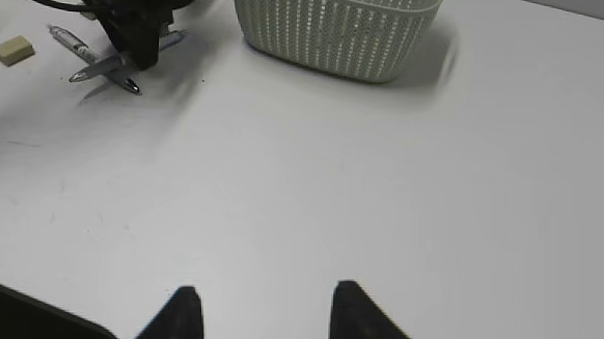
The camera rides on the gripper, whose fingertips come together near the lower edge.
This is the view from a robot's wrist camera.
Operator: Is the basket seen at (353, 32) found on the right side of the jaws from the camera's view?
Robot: Yes.
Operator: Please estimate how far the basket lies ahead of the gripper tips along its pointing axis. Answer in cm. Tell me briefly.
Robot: 40.0 cm more.
